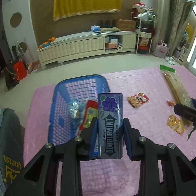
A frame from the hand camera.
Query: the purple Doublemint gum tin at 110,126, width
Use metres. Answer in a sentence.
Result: It measures about 0.027 meters.
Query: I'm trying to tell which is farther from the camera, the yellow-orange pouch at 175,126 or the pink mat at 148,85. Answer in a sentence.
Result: That's the pink mat.
